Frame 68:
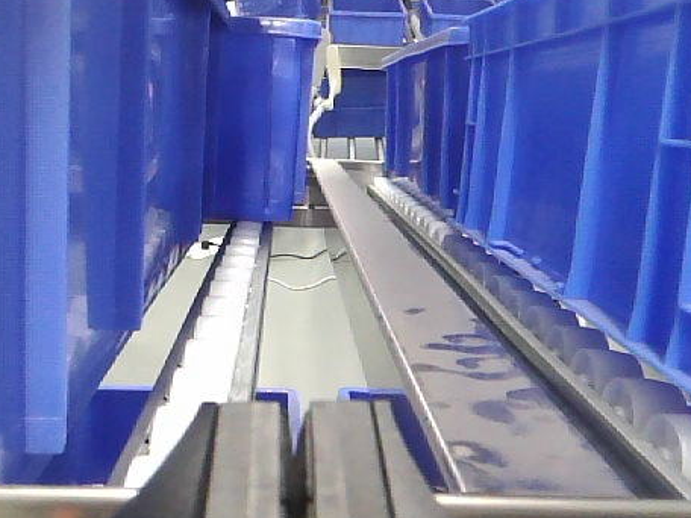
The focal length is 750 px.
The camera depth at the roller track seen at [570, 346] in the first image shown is 36 cm.
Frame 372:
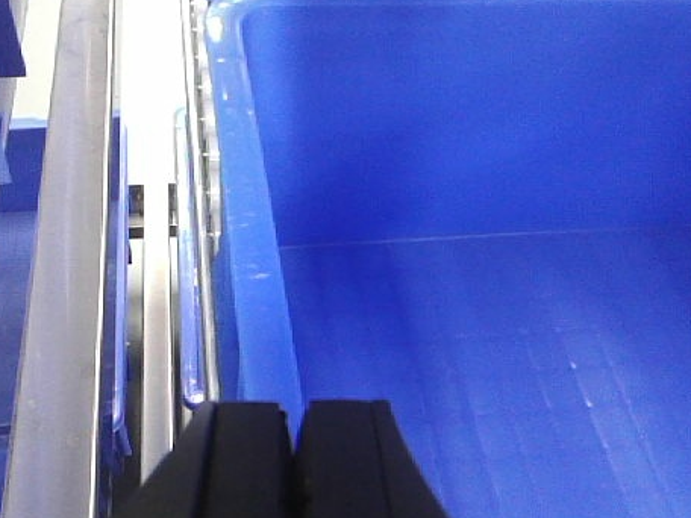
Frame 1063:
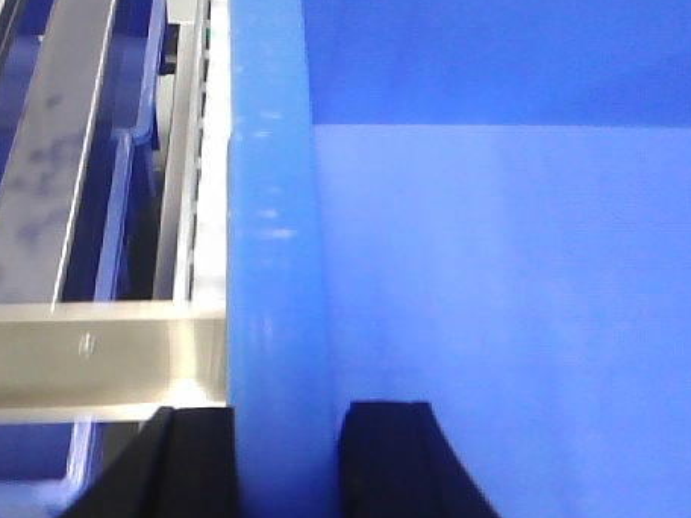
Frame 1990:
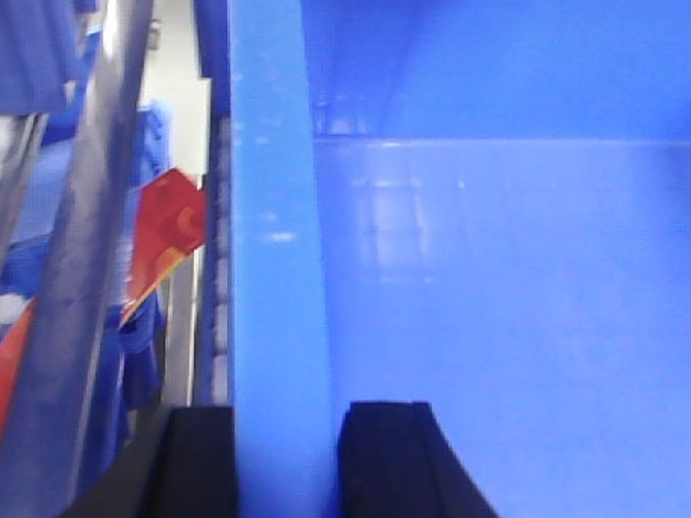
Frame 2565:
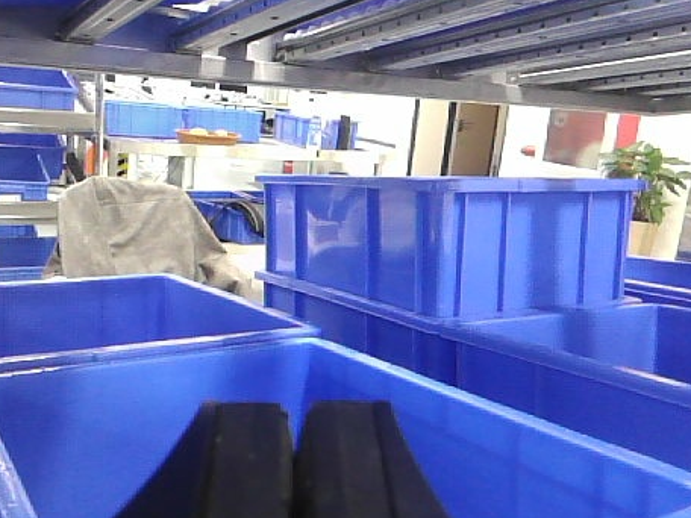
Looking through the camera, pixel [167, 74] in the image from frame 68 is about 37 cm away.
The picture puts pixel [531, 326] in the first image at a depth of 39 cm.
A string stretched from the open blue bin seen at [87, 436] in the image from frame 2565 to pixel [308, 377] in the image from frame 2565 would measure 21 cm.
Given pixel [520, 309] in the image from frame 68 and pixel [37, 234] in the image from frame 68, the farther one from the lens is pixel [520, 309] in the image from frame 68.
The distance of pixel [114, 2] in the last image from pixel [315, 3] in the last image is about 20 cm.
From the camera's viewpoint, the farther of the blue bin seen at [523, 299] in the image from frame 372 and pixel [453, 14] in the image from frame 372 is the blue bin seen at [523, 299] in the image from frame 372.
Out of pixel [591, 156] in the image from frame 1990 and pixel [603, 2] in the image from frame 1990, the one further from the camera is pixel [591, 156] in the image from frame 1990.
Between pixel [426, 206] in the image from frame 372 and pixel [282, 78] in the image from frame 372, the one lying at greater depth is pixel [426, 206] in the image from frame 372.
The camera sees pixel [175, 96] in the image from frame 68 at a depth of 40 cm.
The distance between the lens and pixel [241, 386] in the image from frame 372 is 22 cm.
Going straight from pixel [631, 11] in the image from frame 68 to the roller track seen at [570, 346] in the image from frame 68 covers 15 cm.
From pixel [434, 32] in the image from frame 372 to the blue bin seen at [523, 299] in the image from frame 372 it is 17 cm.
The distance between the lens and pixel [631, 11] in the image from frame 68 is 32 cm.
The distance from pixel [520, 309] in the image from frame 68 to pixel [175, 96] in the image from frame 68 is 22 cm.
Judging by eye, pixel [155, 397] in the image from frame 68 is 31 cm from the camera.
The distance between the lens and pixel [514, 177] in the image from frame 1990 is 33 cm.
